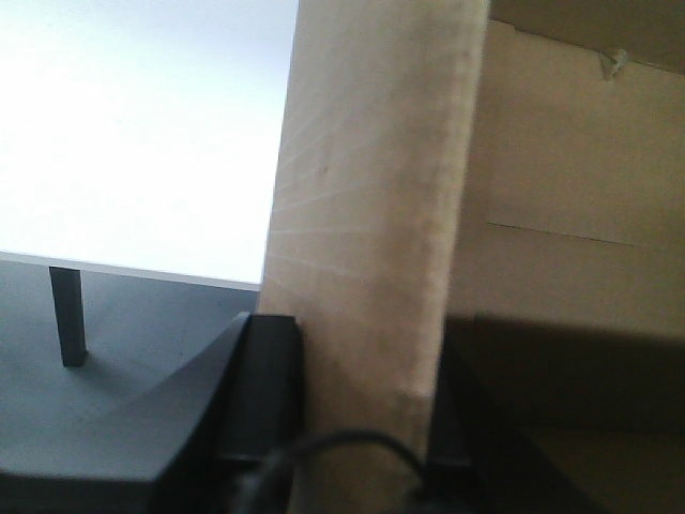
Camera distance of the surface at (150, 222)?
~46.7 cm
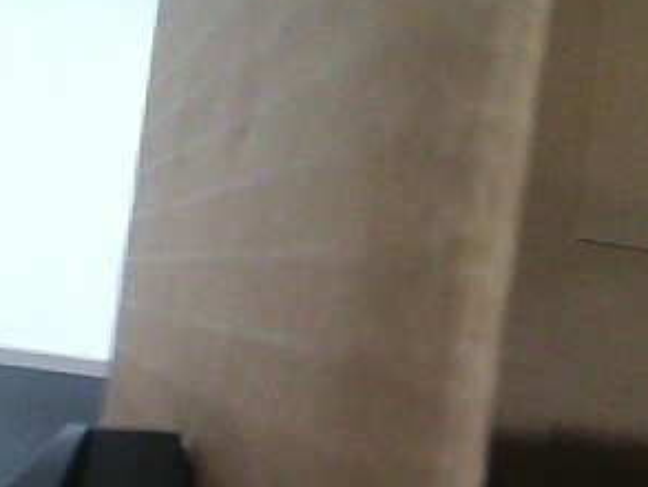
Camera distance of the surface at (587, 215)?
~36.1 cm
